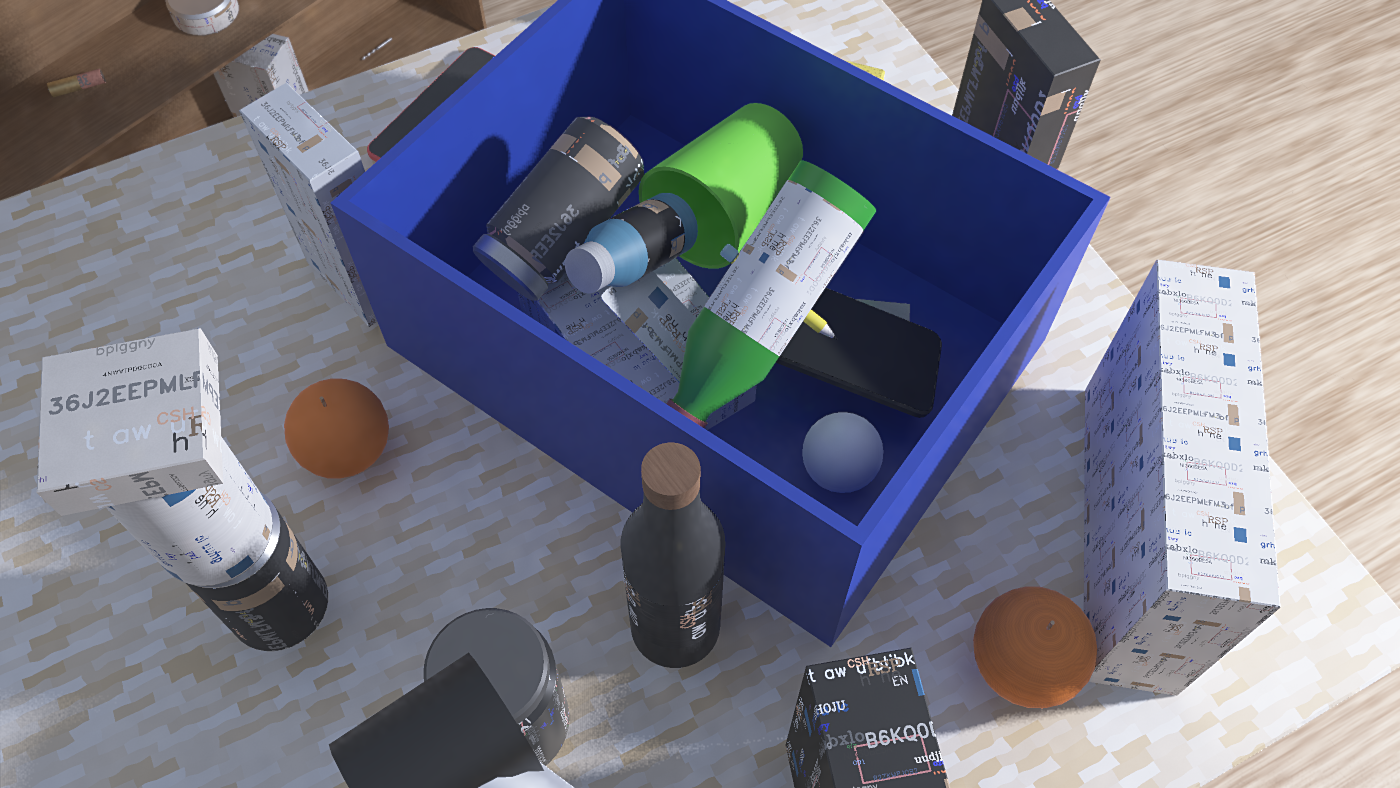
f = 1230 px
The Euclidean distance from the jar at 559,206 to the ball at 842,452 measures 0.25 m.
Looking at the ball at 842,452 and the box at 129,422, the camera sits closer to the box.
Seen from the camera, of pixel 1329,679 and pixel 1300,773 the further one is pixel 1300,773.
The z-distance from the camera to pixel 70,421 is 0.59 m.
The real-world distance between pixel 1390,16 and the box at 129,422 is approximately 2.09 m.
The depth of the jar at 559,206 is 0.83 m.
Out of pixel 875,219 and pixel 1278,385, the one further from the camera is pixel 1278,385.
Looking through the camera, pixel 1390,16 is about 2.01 m away.
